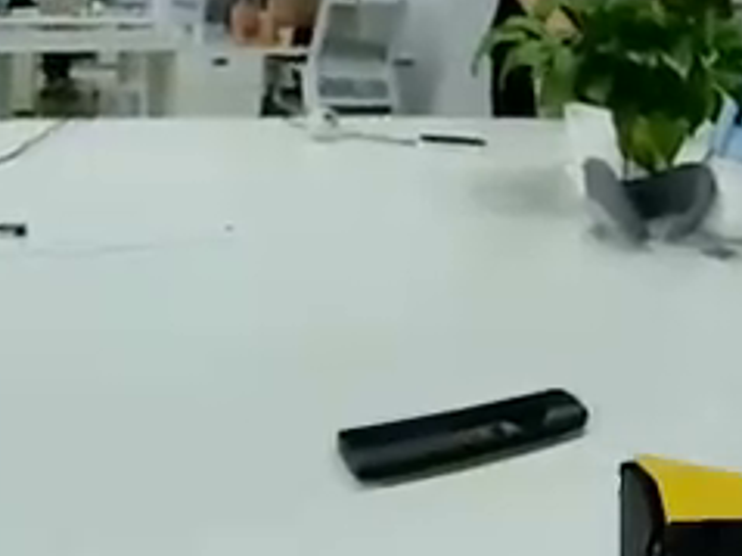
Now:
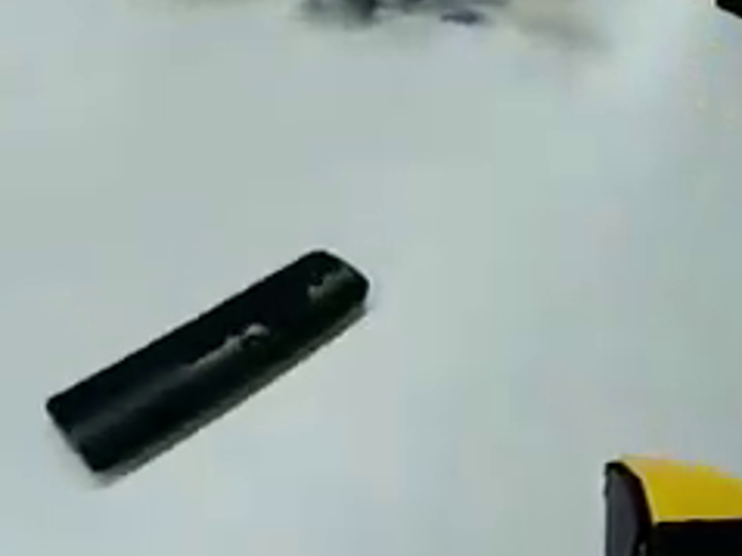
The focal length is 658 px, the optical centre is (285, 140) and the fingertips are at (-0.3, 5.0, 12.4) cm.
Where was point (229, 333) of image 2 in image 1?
[484, 422]
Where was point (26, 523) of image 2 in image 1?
[302, 509]
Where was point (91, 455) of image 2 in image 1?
[363, 471]
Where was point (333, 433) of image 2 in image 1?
[540, 500]
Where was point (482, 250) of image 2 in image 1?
[685, 413]
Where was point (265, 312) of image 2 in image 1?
[513, 416]
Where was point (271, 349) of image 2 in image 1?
[512, 439]
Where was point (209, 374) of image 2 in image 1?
[466, 444]
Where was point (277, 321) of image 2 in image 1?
[522, 424]
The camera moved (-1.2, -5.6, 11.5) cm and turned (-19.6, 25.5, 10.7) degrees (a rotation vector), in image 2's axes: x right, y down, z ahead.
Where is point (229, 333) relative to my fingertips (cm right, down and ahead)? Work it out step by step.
Match in image 1: (484, 422)
Lens distortion: too large to triangulate
Depth: about 26.2 cm
Right of the camera: about -2.3 cm
Down from the camera: about 7.9 cm
Offset = (right, down, depth) - fingertips = (-2.3, 7.9, 26.2) - (-0.3, 5.0, 12.4) = (-2.0, 2.9, 13.8) cm
Between the fingers? no
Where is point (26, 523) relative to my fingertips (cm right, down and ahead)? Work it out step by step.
Match in image 1: (302, 509)
Lens distortion: too large to triangulate
Depth: about 18.9 cm
Right of the camera: about -9.1 cm
Down from the camera: about 13.4 cm
Offset = (right, down, depth) - fingertips = (-9.1, 13.4, 18.9) - (-0.3, 5.0, 12.4) = (-8.8, 8.4, 6.5) cm
Between the fingers? no
